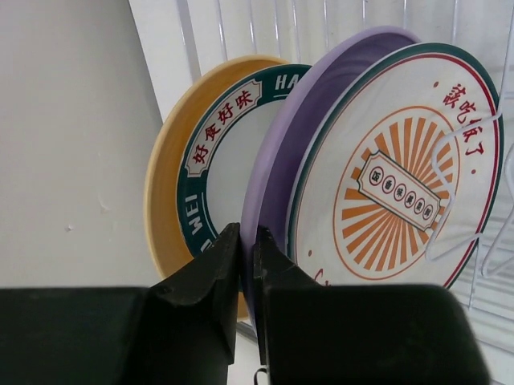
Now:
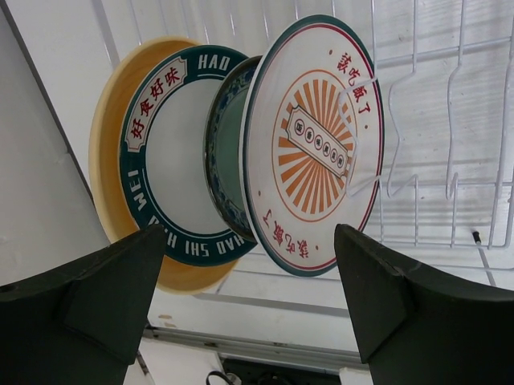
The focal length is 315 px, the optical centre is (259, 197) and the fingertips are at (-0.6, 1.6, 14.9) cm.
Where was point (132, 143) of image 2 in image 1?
[194, 169]
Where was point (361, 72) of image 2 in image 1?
[477, 106]
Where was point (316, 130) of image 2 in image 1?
[400, 178]
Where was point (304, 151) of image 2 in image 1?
[379, 204]
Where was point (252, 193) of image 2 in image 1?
[299, 254]
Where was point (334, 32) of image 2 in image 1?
[447, 61]
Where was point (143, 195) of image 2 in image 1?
[199, 219]
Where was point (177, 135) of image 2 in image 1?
[243, 160]
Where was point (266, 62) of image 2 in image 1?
[341, 105]
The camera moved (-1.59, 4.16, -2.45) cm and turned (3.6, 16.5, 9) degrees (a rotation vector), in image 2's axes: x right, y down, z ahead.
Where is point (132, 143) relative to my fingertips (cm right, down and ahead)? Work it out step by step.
In image 1: (194, 169)
Lens distortion: small
With the camera's turn undone = (194, 169) rotated by (-3.6, -16.5, -9) degrees = (89, 206)
Parallax in y = 206 − 143 = 63 px
Pixels from centre = 206 − 197 = 9 px
Depth = (focal length × move down − pixels from centre × move ahead) / parallax = (315 × 4.16 − 9 × (-2.45)) / 63 = (1310.4 − (-22.05)) / 63 = 1332.45 / 63 = 21.2 cm
Right of the camera = (x − centre x) × depth / focal length = (132 − 259) × 21.2 / 315 = -8.5 cm
Down from the camera = (y − centre y) × depth / focal length = (143 − 197) × 21.2 / 315 = -3.6 cm
From the fingertips = (right, down, depth) − fingertips = (-8.5, -3.6, 21.2) − (-0.6, 1.6, 14.9) = (-7.9, -5.2, 6.3) cm
If I closed now, would that point be between the fingertips? no
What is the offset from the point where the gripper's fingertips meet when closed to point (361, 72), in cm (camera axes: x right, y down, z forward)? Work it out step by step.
In image 1: (477, 106)
Lens distortion: small
With the camera's turn undone = (477, 106) rotated by (-3.6, -16.5, -9) degrees = (348, 116)
Parallax in y = 116 − 72 = 44 px
Pixels from centre = 116 − 197 = -81 px
Depth = (focal length × move down − pixels from centre × move ahead) / parallax = (315 × 4.16 − (-81) × (-2.45)) / 44 = (1310.4 − 198.45) / 44 = 1111.95 / 44 = 25.3 cm
Right of the camera = (x − centre x) × depth / focal length = (361 − 259) × 25.3 / 315 = 8.2 cm
Down from the camera = (y − centre y) × depth / focal length = (72 − 197) × 25.3 / 315 = -10.0 cm
From the fingertips = (right, down, depth) − fingertips = (8.2, -10.0, 25.3) − (-0.6, 1.6, 14.9) = (8.8, -11.6, 10.4) cm
If I closed now, would that point be between the fingertips? no
